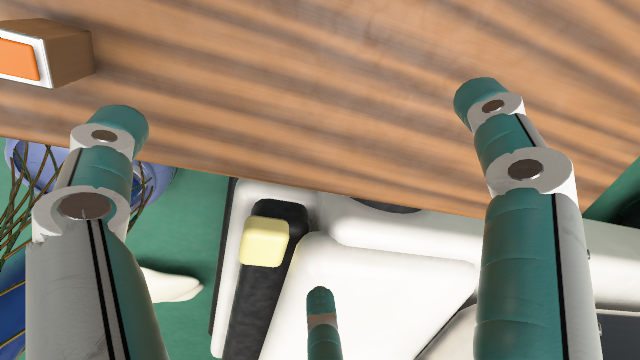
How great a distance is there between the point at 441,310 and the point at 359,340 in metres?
0.344

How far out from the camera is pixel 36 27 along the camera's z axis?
0.275 m

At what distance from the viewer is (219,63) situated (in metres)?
0.356

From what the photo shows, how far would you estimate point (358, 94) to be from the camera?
15.71 inches

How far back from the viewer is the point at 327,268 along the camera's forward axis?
866mm

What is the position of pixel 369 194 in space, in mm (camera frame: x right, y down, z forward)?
(91, 27, 502)

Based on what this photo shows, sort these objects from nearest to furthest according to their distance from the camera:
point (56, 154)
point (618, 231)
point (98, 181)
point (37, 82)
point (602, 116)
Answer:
point (98, 181)
point (37, 82)
point (602, 116)
point (56, 154)
point (618, 231)

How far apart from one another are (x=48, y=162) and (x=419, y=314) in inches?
61.23

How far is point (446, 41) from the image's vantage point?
1.226 feet

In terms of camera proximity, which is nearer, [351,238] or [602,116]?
[602,116]

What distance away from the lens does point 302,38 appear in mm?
351

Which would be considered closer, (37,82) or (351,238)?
(37,82)

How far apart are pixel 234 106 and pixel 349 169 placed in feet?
0.680

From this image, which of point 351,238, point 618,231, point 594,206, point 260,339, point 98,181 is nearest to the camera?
point 98,181

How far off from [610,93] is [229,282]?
1.445 m

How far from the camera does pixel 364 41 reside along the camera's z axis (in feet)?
1.187

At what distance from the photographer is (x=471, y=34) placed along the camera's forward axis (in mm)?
373

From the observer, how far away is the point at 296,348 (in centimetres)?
108.2

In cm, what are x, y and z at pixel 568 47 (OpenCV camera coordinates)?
(36.0, -19.2, 39.8)

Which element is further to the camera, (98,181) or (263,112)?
(263,112)

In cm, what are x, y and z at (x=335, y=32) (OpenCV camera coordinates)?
(2.0, -18.9, 35.2)

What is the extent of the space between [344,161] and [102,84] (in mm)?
350
